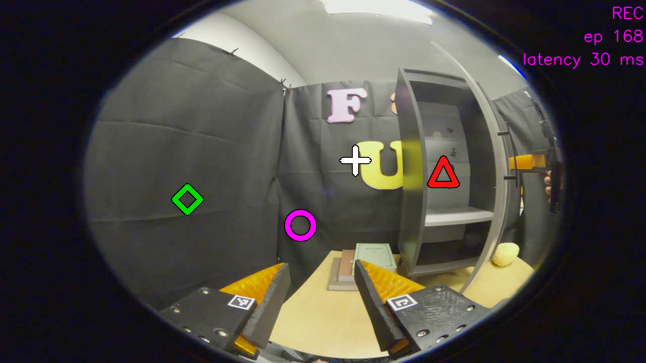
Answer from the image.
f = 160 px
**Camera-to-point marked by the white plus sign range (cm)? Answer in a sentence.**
The point marked by the white plus sign lies at roughly 99.8 cm from the camera.

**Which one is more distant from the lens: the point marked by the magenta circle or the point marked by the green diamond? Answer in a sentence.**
From the camera's viewpoint, the farther of the point marked by the magenta circle and the point marked by the green diamond is the point marked by the magenta circle.

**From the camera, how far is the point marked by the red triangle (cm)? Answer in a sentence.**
The camera's distance to the point marked by the red triangle comes out to 65.1 cm.

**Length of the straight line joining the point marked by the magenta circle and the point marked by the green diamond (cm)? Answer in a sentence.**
Between the point marked by the magenta circle and the point marked by the green diamond, the distance is 75.1 cm.

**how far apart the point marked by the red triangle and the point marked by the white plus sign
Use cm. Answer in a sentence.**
The estimated distance from the point marked by the white plus sign to the point marked by the red triangle is 54.8 cm.

